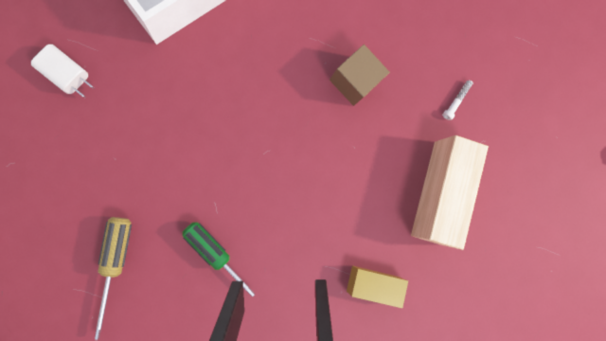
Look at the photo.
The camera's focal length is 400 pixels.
Input: How far is the bolt @ x=458, y=100 beyond the plug @ x=59, y=69 as seen from the camera? In inches, please. A rough figure will do.
Output: Just about 3 in.
Input: is point x=515, y=221 nearer to camera compared to the screwdriver @ x=209, y=249
Output: No
Input: Estimate the distance between the camera and point x=302, y=283. In inches, please. A rough figure will do.
Output: 18 in from the camera.
Input: From this vantage point, how far off is the block @ x=377, y=286? In inches, please. A rough figure will do.
Output: Close to 17 in.
Input: Depth of point x=509, y=284 from the viewer? In inches, please. A rough figure will do.
Output: About 19 in.
Input: In this picture, how far from the camera is point x=51, y=119? In inches, please. A rough figure will do.
Output: It's about 17 in away.
